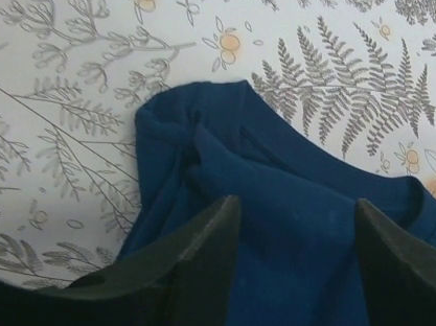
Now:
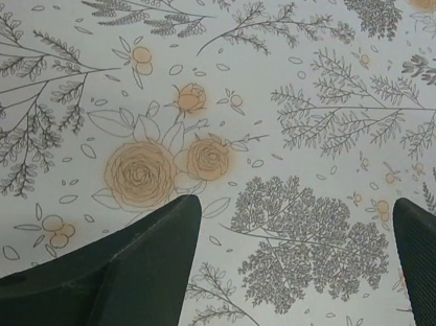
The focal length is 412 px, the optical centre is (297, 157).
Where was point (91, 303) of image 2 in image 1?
on the gripper
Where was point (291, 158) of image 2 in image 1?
out of view
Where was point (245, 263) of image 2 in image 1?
out of view
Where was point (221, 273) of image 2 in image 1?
out of view
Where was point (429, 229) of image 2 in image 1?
on the gripper
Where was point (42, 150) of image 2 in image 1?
out of view
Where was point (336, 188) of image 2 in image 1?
out of view
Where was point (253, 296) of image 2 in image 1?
out of view
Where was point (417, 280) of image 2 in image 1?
on the gripper
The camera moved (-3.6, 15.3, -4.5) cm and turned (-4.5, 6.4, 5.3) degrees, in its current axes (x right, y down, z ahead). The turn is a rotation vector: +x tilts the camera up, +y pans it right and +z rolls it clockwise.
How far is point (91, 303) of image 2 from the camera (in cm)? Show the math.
In image 1: it moves with the camera, so can't triangulate
Depth ~ 7.5 cm
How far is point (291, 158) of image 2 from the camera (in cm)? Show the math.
In image 1: out of view, so can't triangulate
Depth ~ 28.5 cm
